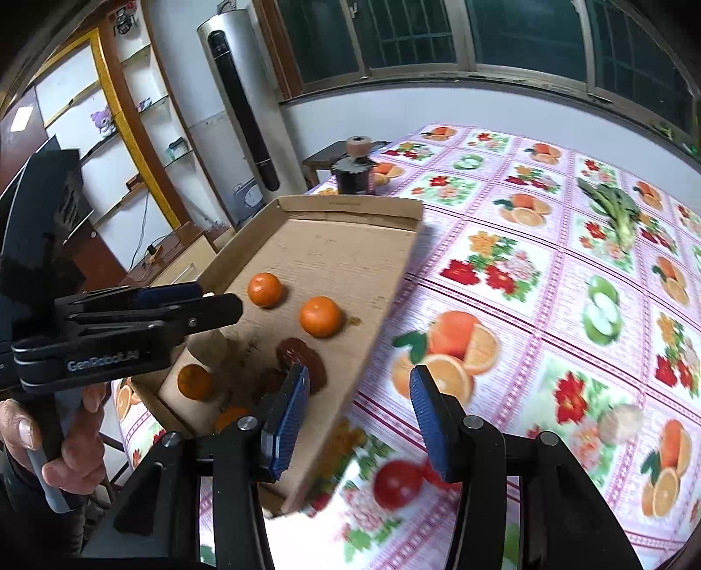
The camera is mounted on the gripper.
Need depth of the red fruit at x=398, y=482 from the camera. Use centimetres. Number only. -> 12.7
How far into the scene is point x=217, y=150, counting from the camera (centimetres)? Number only. -> 163.2
What's the camera-distance offset of point x=563, y=321 beyond point x=415, y=517 (centimetres)? Number only. -> 6.0
Which is the more faraway one, point x=330, y=288 or point x=418, y=456? -> point x=330, y=288
Given point x=377, y=482 and point x=189, y=220, return the one closer to the camera. -> point x=377, y=482
How far apart, point to point, are point x=418, y=456 and the red fruit at x=398, y=482 (centimetres)? Number only. -> 3.1
